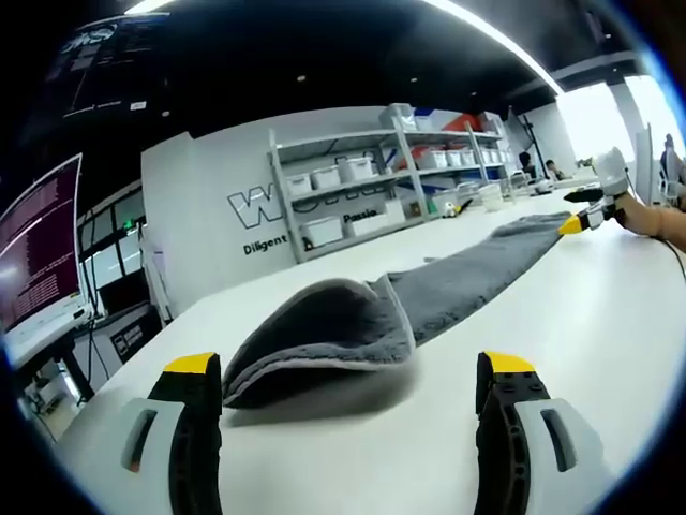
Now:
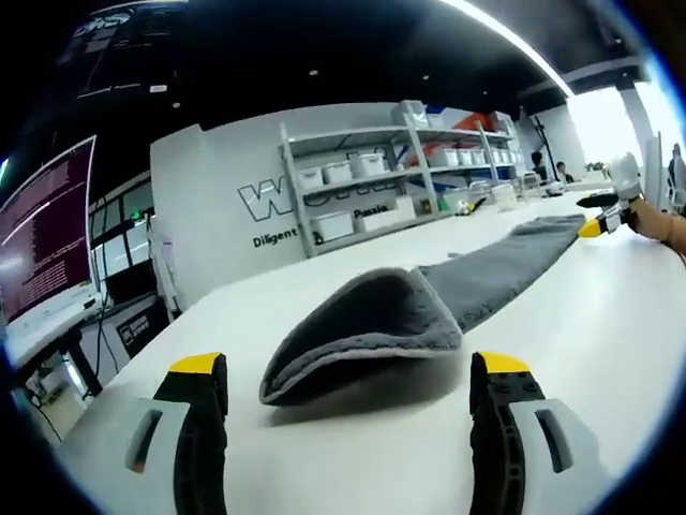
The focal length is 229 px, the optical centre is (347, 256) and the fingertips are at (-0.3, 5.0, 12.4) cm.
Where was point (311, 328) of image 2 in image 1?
[265, 335]
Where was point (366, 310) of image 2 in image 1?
[314, 320]
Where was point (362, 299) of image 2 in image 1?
[312, 310]
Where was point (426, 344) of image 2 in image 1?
[365, 357]
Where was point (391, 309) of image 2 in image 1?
[348, 318]
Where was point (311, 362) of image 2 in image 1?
[260, 368]
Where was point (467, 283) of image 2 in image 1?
[436, 290]
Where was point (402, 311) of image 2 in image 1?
[360, 320]
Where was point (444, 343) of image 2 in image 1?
[385, 356]
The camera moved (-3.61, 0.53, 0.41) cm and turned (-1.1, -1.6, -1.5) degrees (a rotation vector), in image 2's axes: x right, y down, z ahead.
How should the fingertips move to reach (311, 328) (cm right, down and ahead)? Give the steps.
Match in image 1: (265, 335)
Lens distortion: too large to triangulate
Depth by eye ≈ 16.2 cm
Right of the camera ≈ -2.6 cm
Down from the camera ≈ 5.3 cm
From the fingertips = (right, down, depth) − fingertips = (-2.6, 5.3, 16.2) − (-0.3, 5.0, 12.4) = (-2.3, 0.3, 3.8) cm
Would closing now pinch that exact spot? no
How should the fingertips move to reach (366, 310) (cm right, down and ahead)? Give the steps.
Match in image 1: (314, 320)
Lens distortion: small
Without the rotation = (314, 320) rotated by (1.1, 1.6, 1.5) degrees = (319, 314)
Shift in x = 319 − 366 = -47 px
Pixels from centre = 319 − 347 = -28 px
Depth = (focal length × move right − pixels from centre × move ahead) ÷ shift = (229 × (-3.61) − (-28) × 0.41) ÷ (-47) = (-826.69 − (-11.48)) ÷ (-47) = -815.21 ÷ (-47) = 17.3 cm
Right of the camera = (x − centre x) × depth ÷ focal length = (366 − 347) × 17.3 ÷ 229 = 1.4 cm
Down from the camera = (y − centre y) × depth ÷ focal length = (310 − 256) × 17.3 ÷ 229 = 4.1 cm
From the fingertips = (right, down, depth) − fingertips = (1.4, 4.1, 17.3) − (-0.3, 5.0, 12.4) = (1.7, -0.9, 4.9) cm
Would closing now pinch that exact spot? no
